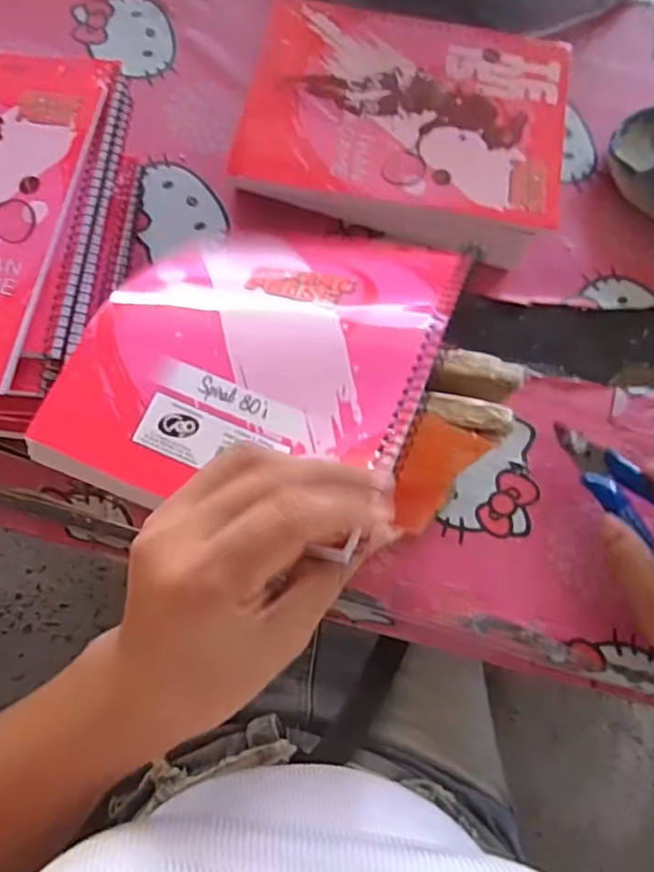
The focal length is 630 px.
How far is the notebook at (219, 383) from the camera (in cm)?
29.3
